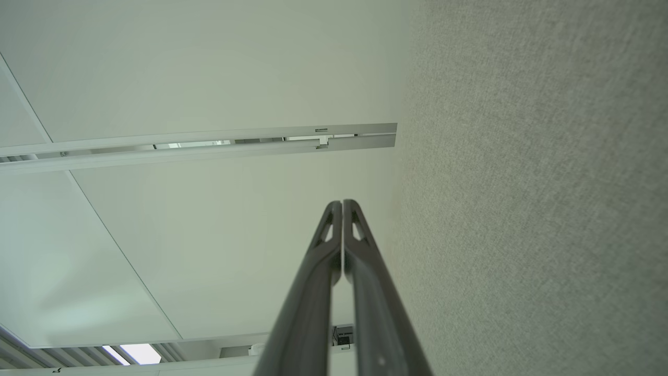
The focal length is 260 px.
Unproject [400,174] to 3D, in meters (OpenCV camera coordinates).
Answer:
(0.103, -0.019, 0.395)

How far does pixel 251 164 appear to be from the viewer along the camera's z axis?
791 millimetres

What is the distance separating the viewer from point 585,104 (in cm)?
11.8

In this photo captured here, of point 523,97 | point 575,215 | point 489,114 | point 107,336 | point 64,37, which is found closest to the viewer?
point 575,215

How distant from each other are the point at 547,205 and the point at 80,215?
1.21 m

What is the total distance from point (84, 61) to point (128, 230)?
0.56m

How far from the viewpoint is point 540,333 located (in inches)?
5.95

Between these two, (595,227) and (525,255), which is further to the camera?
(525,255)

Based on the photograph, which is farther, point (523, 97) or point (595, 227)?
point (523, 97)

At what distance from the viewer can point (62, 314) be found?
1092mm

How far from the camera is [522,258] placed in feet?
0.53

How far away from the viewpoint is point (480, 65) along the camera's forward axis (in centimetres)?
19.1

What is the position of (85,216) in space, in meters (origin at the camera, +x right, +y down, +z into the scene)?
(-0.844, 0.101, 0.848)

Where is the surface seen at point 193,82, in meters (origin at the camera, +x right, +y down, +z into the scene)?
(-0.358, -0.269, 0.655)

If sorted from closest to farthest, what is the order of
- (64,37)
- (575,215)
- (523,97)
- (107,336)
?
(575,215) → (523,97) → (64,37) → (107,336)

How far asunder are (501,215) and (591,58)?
0.338 ft

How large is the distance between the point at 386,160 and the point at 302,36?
0.42 metres

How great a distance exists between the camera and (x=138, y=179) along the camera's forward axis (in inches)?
31.26

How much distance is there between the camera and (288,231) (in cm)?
94.0

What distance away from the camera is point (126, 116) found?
2.261ft

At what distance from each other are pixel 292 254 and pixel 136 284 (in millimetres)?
671

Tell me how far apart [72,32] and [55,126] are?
0.28 meters

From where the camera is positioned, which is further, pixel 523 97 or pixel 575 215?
pixel 523 97
